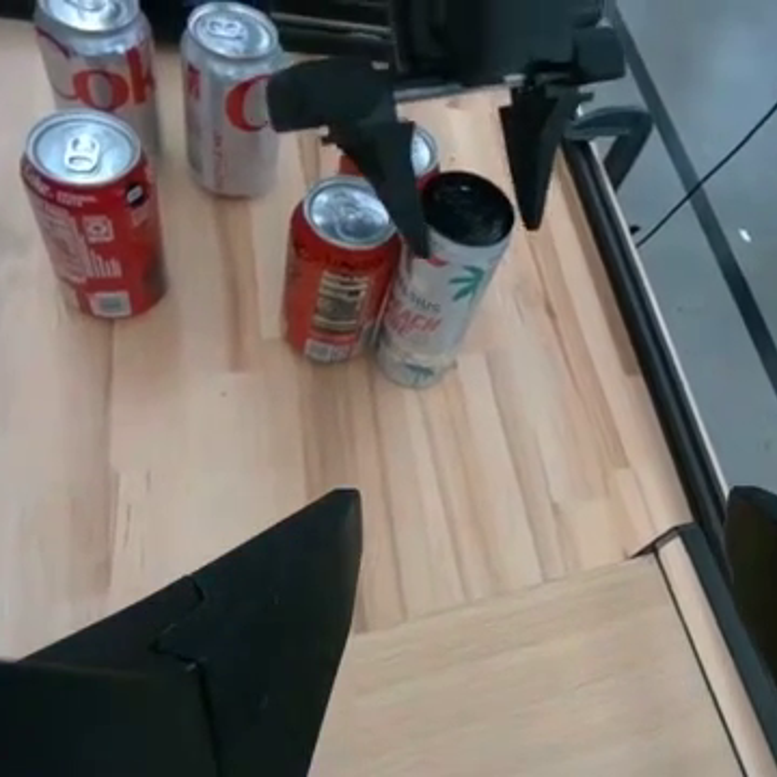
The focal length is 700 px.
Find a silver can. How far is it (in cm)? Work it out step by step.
Pixel: (441, 279)
Opposite edges: (400, 267), (482, 294)
Span in the image = √((482 − 400)² + (294 − 267)²) = 86 px
Physical span ≈ 5.0 cm
Distance from the camera = focal length × physical span / span in the image = 700 × 5.0 / 86 = 40.7 cm
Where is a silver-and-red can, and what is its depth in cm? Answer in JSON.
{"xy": [91, 46], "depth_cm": 41.6}
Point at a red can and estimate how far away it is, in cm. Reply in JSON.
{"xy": [432, 150], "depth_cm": 45.2}
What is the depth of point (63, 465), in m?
0.40
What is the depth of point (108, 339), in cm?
44.9
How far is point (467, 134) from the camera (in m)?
0.65
